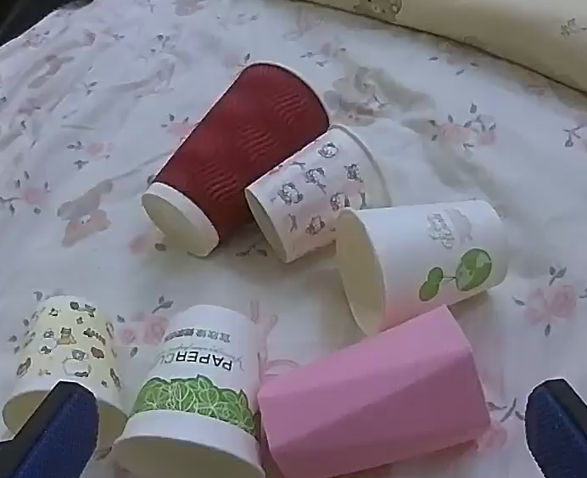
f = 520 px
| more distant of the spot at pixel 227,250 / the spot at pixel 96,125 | The spot at pixel 96,125 |
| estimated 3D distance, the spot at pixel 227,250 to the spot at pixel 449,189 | 155 mm |
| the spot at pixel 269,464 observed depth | 244 mm |
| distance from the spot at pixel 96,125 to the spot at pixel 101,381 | 316 mm |
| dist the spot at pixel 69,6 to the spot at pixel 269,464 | 775 mm |
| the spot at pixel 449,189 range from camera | 343 mm |
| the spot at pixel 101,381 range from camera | 249 mm |
